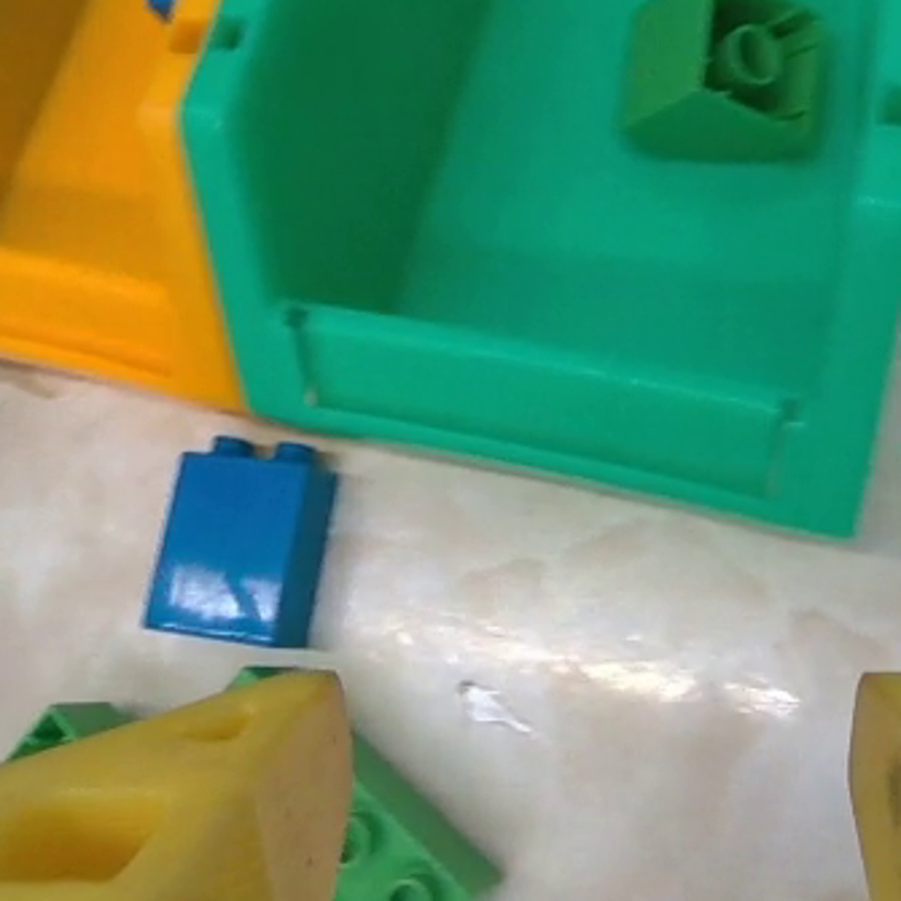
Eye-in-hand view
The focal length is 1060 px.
Operator: Distance the end effector must still advance to draw level with the green bin @ (544,385), in cm? Reply in plain English.
Robot: 9.6 centimetres ahead.
Operator: Estimate how far the green bin @ (544,385) sits to the left or right of the gripper tips. Report lengths in cm. Reply in plain English.
Robot: 0.9 centimetres to the left, approximately.
